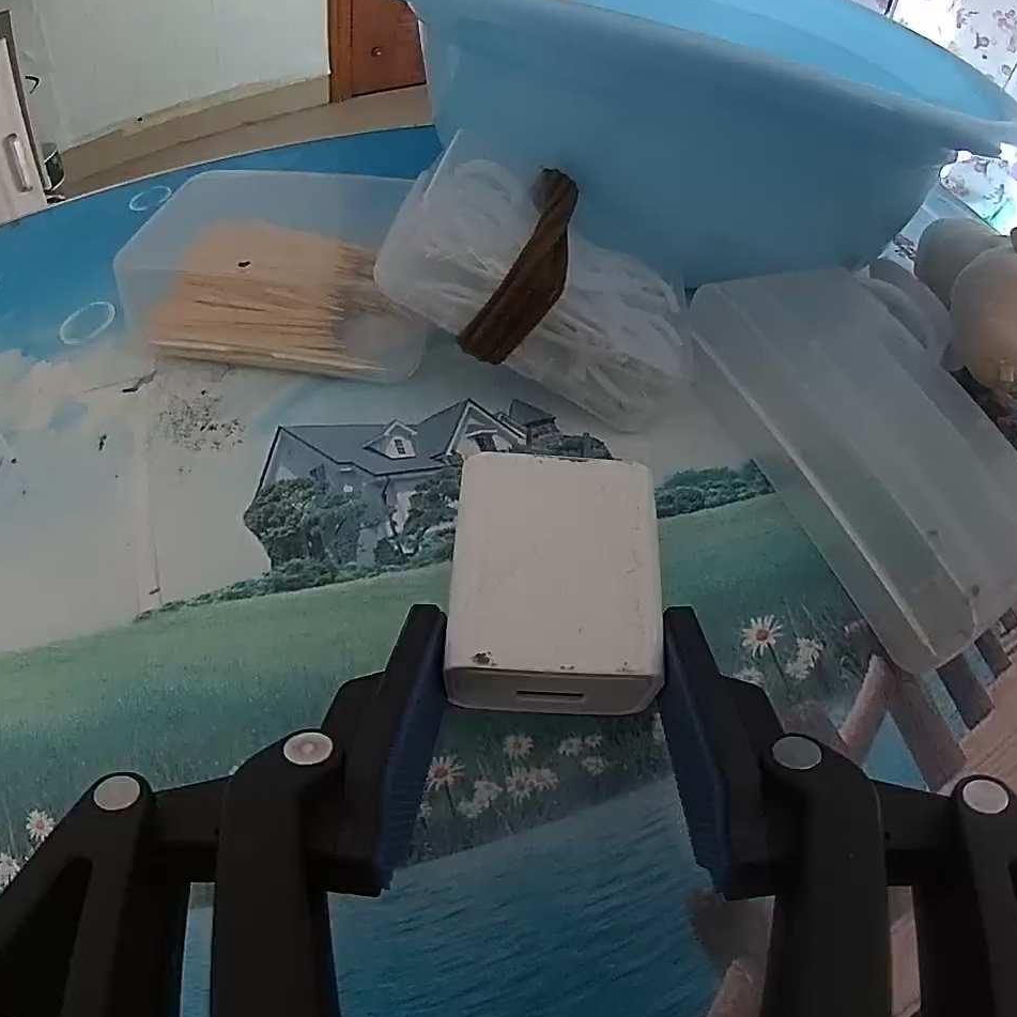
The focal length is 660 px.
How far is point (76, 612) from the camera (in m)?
0.117
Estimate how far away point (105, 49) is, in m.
0.974
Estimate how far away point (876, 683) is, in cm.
13.1
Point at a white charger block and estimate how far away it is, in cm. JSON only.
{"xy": [557, 571], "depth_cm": 11.6}
